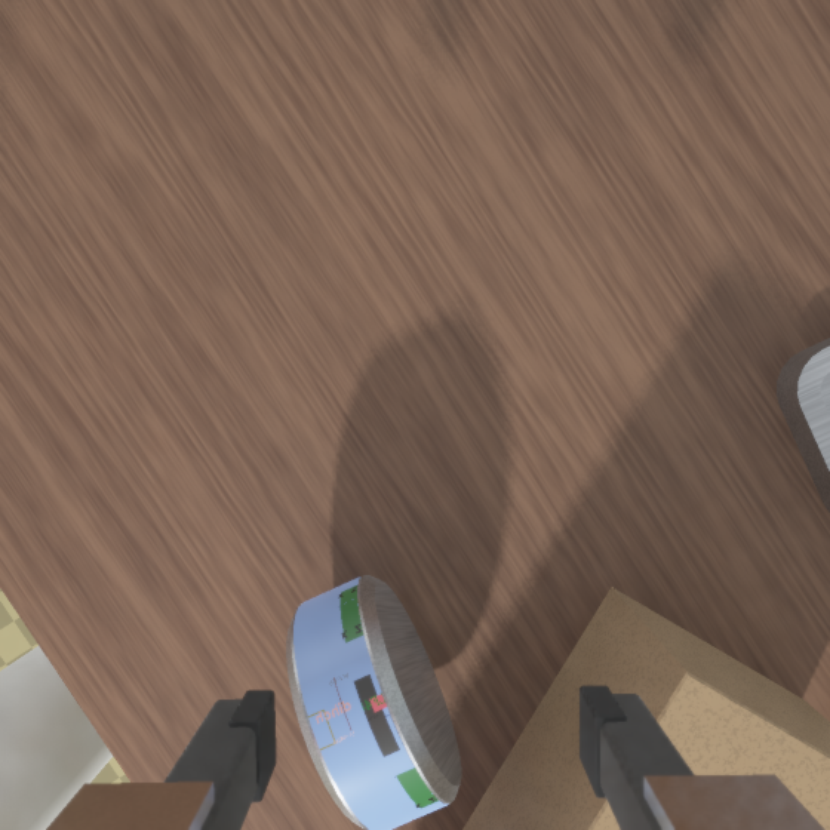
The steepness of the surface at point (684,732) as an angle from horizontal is 0 deg.
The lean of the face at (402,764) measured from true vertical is 80 deg.
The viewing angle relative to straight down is 3 deg.
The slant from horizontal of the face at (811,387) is 0 deg.
